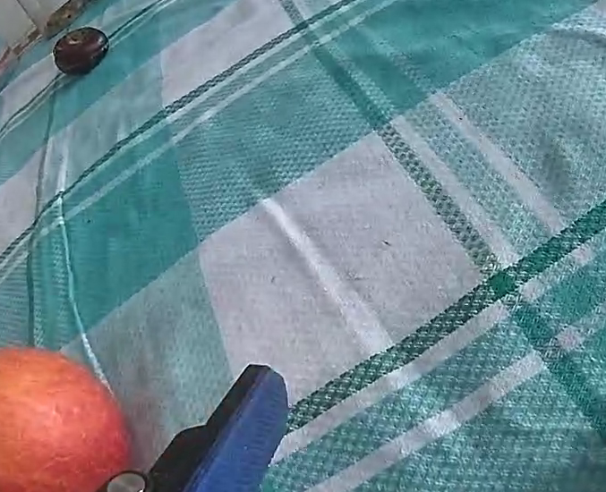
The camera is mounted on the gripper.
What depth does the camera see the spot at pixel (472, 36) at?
19.4 centimeters or so.
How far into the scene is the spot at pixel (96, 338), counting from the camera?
Approximately 20.5 centimeters.
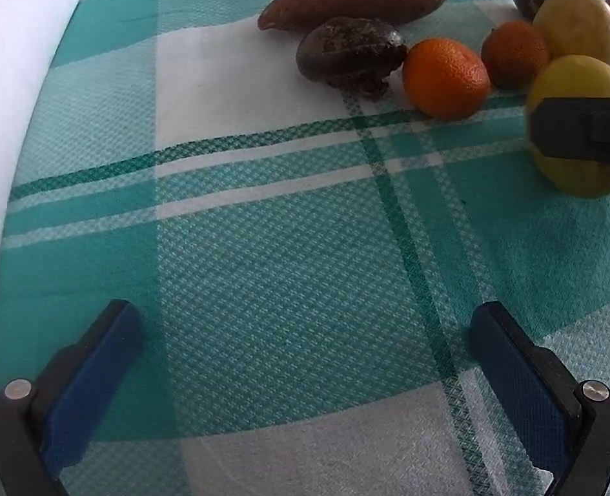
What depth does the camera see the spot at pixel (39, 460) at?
5.1 centimeters or so.
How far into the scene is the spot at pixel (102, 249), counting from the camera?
Approximately 12.4 centimeters.
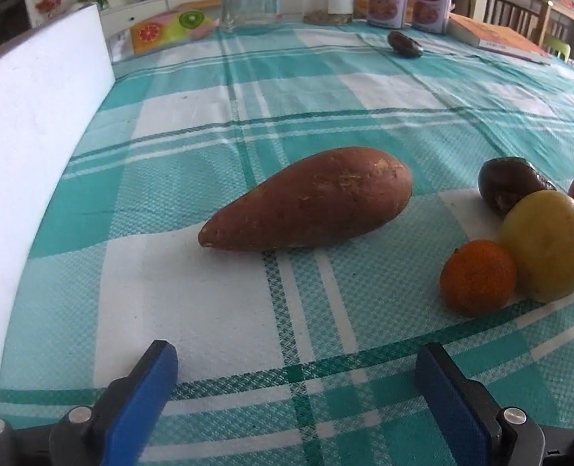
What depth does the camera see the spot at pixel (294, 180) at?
13.0 centimeters or so.
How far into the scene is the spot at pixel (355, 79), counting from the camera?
Approximately 28.1 centimeters.
